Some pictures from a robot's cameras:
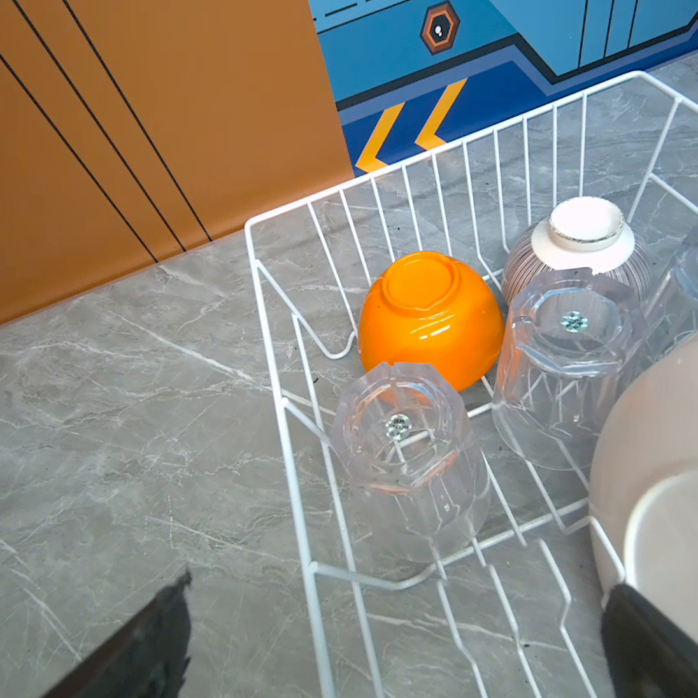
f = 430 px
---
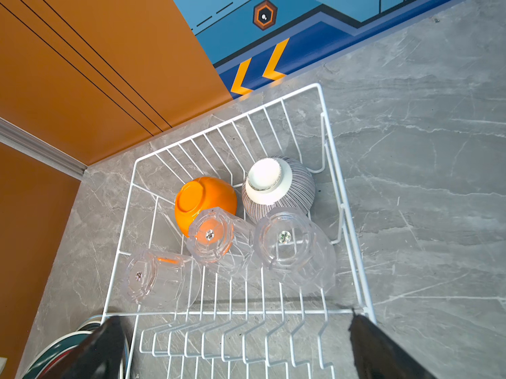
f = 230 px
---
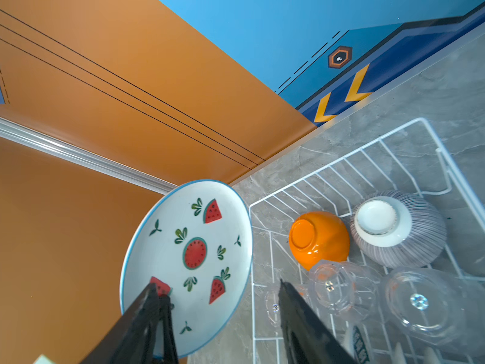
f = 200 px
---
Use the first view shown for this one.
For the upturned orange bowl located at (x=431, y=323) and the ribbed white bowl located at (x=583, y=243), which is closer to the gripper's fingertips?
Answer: the upturned orange bowl
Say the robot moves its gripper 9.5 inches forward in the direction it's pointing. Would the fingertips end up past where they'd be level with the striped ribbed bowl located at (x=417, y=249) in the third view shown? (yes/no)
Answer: yes
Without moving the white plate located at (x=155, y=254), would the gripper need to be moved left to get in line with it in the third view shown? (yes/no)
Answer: yes
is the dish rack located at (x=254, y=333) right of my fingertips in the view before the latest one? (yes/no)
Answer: yes
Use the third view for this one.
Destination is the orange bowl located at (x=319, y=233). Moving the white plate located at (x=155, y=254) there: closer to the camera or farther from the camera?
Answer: farther
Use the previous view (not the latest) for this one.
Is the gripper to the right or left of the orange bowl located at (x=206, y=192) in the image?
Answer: right
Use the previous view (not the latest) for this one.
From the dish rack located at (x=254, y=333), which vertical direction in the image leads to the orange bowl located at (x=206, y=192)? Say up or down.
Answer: up
